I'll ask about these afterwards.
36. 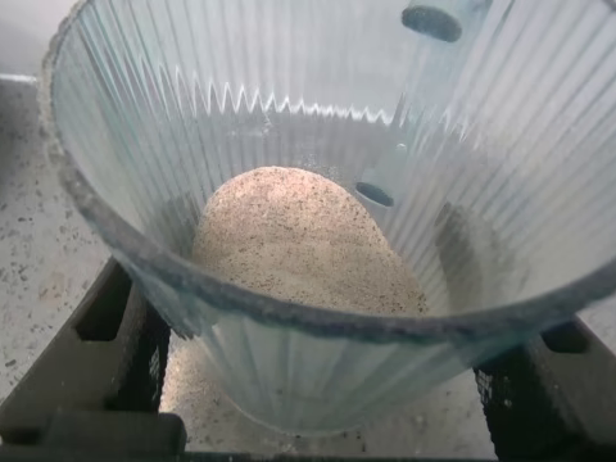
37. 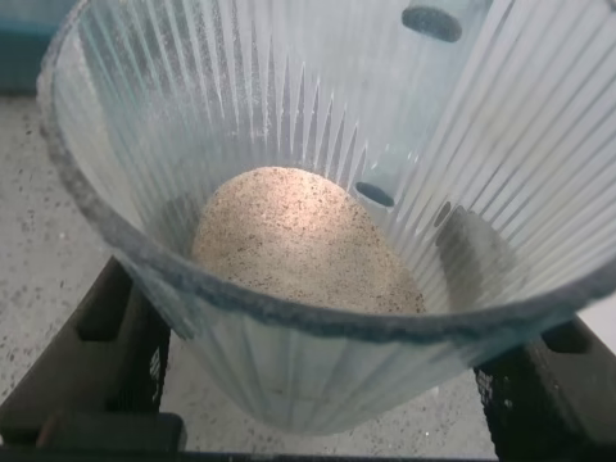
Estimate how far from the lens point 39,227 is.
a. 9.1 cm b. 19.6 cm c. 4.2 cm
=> b. 19.6 cm
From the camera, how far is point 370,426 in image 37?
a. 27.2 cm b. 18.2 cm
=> a. 27.2 cm
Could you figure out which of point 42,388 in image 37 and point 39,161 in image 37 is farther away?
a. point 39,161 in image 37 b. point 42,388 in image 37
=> a. point 39,161 in image 37
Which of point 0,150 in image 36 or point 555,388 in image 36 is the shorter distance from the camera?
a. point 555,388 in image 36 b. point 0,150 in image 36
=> a. point 555,388 in image 36
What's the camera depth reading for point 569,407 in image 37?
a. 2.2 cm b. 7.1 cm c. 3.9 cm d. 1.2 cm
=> b. 7.1 cm
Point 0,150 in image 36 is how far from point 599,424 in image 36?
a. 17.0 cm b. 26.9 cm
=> b. 26.9 cm
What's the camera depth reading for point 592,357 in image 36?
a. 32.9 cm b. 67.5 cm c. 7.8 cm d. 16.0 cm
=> c. 7.8 cm
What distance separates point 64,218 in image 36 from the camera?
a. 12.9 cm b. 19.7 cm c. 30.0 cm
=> b. 19.7 cm
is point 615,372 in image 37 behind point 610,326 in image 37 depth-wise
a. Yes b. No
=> b. No
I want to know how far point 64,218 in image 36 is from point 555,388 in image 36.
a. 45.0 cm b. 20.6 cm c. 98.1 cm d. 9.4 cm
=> b. 20.6 cm
